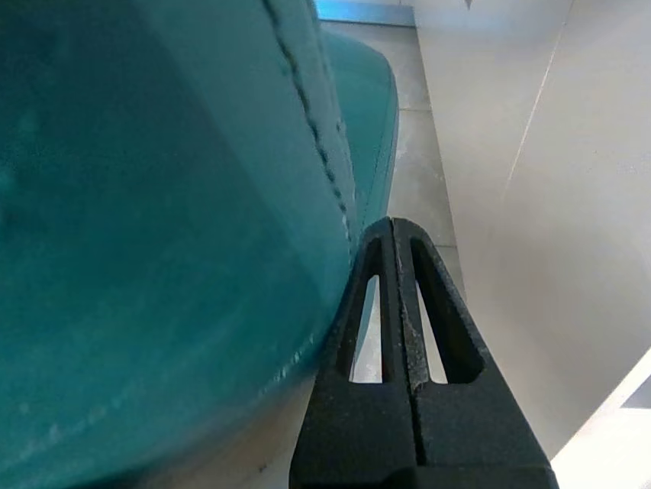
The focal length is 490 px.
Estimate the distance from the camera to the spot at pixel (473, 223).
1001 millimeters.
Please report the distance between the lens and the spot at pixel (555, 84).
630 millimeters.
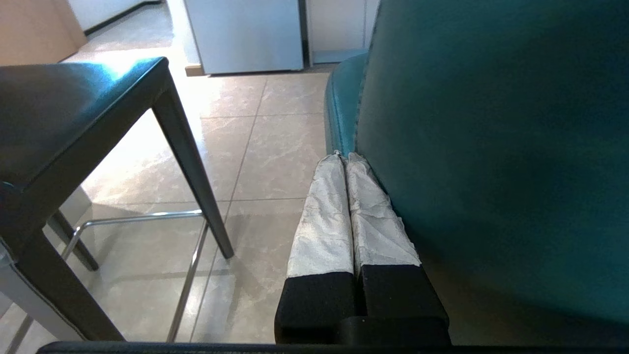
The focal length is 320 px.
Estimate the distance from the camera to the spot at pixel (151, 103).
534 millimeters.
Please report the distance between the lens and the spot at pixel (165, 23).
3193 millimeters.
